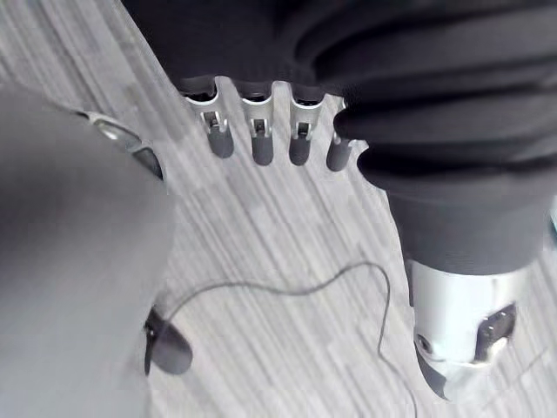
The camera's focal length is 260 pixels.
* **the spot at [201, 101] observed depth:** 5.1 in
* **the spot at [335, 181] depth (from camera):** 22.4 in
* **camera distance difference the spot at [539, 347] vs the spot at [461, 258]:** 25.5 in
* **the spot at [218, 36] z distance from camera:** 2.5 in
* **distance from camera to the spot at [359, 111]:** 3.0 in
